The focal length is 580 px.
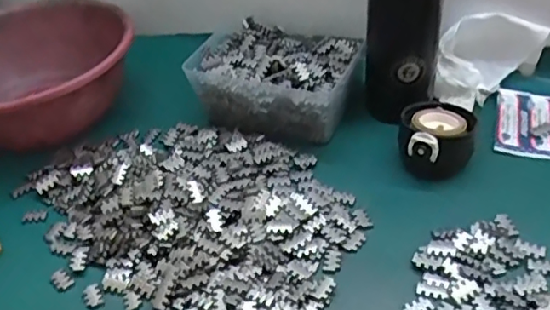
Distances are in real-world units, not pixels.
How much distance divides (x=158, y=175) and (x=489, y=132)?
29.6cm

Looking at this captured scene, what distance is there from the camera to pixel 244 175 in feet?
1.653

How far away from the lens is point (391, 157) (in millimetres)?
521

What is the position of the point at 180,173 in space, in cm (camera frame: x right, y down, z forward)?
(-8.1, 1.6, 50.4)

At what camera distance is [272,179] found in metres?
0.505

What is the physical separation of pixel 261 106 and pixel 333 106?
68mm

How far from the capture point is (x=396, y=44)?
1.747ft

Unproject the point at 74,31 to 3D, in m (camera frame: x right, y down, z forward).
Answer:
(-0.221, -0.136, 0.643)

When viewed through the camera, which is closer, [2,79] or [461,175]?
[461,175]

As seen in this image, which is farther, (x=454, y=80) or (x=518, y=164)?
(x=454, y=80)

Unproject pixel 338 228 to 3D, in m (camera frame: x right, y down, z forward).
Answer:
(0.049, 0.057, 0.453)

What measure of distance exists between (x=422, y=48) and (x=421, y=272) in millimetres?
213

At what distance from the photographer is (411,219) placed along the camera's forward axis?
0.461m

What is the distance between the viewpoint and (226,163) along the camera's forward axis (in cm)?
51.9

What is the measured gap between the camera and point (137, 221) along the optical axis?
18.08 inches

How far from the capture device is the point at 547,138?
512mm

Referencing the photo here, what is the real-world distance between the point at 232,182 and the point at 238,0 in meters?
0.256

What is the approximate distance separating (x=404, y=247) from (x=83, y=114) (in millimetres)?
327

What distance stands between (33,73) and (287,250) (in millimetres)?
382

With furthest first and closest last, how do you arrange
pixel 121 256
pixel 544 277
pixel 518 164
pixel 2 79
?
pixel 2 79 > pixel 518 164 > pixel 121 256 > pixel 544 277

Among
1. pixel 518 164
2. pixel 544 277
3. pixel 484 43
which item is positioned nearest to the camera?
pixel 544 277

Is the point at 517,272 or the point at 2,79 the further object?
the point at 2,79

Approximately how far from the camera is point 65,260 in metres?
0.459
